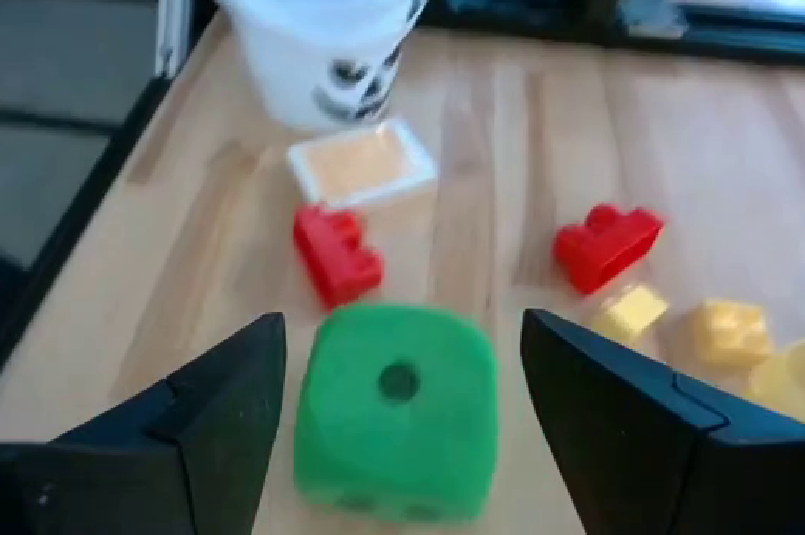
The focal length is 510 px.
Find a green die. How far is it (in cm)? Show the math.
Pixel: (397, 419)
Endpoints: (299, 405), (497, 420)
Size in pixels = √((497 - 299)² + (420 - 405)²) = 199 px
Physical size ≈ 7.7 cm
Depth = focal length × physical size / size in pixels = 510 × 7.7 / 199 = 19.7 cm
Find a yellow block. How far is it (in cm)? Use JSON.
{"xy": [635, 310], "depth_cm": 27.8}
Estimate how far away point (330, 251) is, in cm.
29.8
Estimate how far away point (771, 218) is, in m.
0.362
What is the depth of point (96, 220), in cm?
34.6
